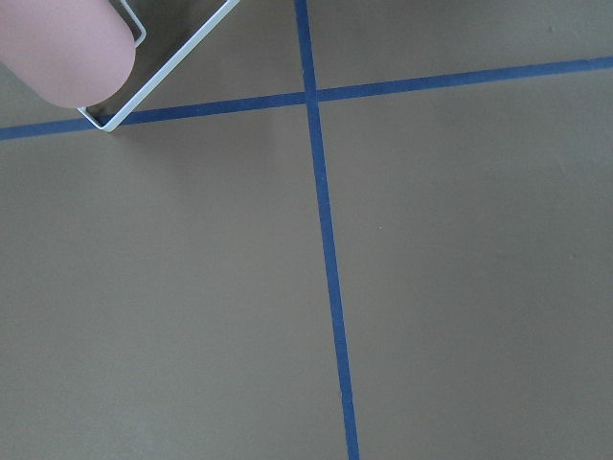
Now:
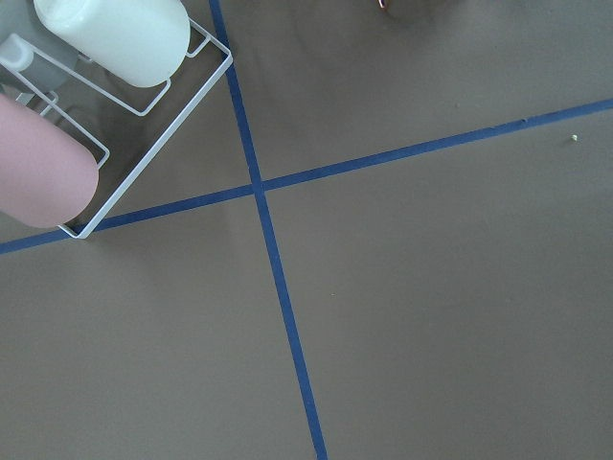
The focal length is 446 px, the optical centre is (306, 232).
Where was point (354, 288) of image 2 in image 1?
[405, 224]
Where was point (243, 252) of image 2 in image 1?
[287, 169]
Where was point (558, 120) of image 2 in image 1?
out of view
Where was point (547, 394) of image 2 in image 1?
[593, 360]
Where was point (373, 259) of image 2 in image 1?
[430, 194]
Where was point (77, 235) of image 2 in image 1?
[101, 126]
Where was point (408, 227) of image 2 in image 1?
[474, 163]
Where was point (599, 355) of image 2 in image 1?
out of view
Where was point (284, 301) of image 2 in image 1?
[326, 228]
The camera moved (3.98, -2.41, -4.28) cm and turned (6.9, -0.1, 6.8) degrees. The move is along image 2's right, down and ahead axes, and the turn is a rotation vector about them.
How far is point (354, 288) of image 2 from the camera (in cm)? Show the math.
In image 1: (405, 224)
Lens distortion: small
With the camera's turn undone = (405, 224) rotated by (-6.9, 0.1, -6.8) degrees = (408, 266)
Disparity in x = 408 − 354 = 54 px
Pixels from centre = 408 − 306 = 102 px
Depth = (focal length × move right − pixels from centre × move ahead) ÷ disparity = (446 × 3.98 − 102 × (-4.28)) ÷ 54 = (1775.08 − (-436.56)) ÷ 54 = 2211.64 ÷ 54 = 41.0 cm
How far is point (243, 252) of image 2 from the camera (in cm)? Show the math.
In image 1: (287, 169)
Lens distortion: small
With the camera's turn undone = (287, 169) rotated by (-6.9, 0.1, -6.8) degrees = (284, 226)
Disparity in x = 284 − 243 = 41 px
Pixels from centre = 284 − 306 = -22 px
Depth = (focal length × move right − pixels from centre × move ahead) ÷ disparity = (446 × 3.98 − (-22) × (-4.28)) ÷ 41 = (1775.08 − 94.16) ÷ 41 = 1680.92 ÷ 41 = 41.0 cm
